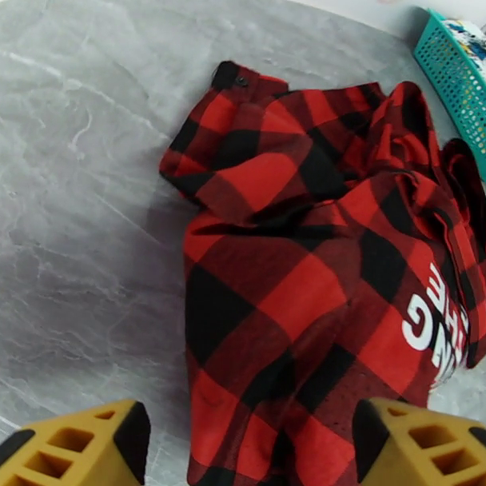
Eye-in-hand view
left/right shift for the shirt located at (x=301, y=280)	right: 21 millimeters
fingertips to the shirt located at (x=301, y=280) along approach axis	75 millimeters
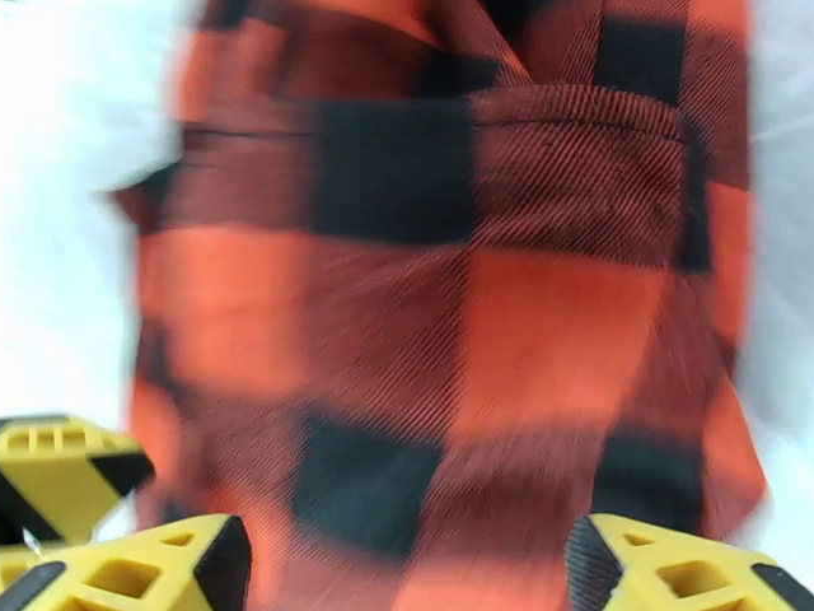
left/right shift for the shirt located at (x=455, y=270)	right: 9 millimeters
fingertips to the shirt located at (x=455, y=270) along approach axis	48 millimeters
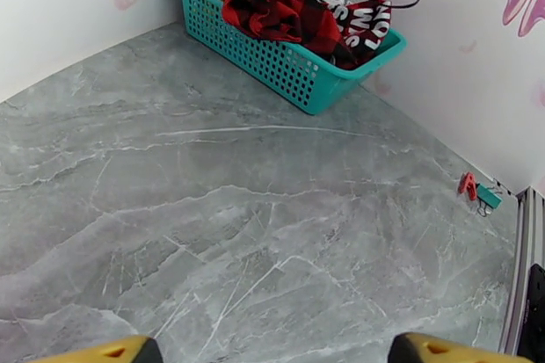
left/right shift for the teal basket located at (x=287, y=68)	right: 14 millimeters
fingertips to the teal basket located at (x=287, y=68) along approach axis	446 millimeters
